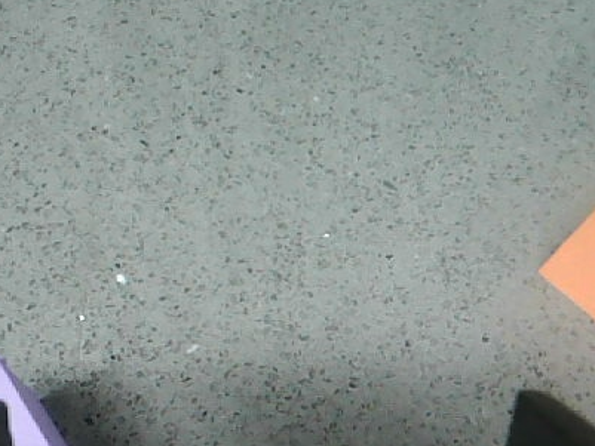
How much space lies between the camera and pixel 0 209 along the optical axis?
29.0cm

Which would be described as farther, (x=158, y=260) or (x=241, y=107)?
(x=241, y=107)

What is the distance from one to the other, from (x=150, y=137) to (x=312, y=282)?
9.4 cm

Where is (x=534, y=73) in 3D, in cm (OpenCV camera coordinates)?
(10.9, -6.9, 34.8)

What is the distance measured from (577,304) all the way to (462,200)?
0.201 feet

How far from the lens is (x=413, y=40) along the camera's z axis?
0.350m

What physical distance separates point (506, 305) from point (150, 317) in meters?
0.140

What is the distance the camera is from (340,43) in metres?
0.345

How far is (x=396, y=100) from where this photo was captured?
0.334 meters

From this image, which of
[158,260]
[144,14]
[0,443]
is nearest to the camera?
[0,443]

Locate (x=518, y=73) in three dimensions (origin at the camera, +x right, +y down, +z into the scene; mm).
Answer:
(102, -69, 347)

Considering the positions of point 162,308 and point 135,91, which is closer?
point 162,308

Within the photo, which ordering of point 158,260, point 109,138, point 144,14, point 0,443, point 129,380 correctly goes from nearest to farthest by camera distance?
point 0,443 < point 129,380 < point 158,260 < point 109,138 < point 144,14

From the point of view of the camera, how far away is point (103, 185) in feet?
0.981

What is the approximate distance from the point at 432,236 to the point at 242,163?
0.278 ft

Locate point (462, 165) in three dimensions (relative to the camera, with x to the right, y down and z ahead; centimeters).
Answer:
(7.1, -2.5, 32.1)

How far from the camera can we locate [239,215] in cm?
29.9

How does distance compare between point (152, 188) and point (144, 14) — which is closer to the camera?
point (152, 188)

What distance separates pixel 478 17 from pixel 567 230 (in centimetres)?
11.6

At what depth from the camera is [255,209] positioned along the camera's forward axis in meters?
0.301

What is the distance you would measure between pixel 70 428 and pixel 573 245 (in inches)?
7.62

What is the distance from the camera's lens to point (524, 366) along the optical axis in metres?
0.282

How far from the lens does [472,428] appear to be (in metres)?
0.269
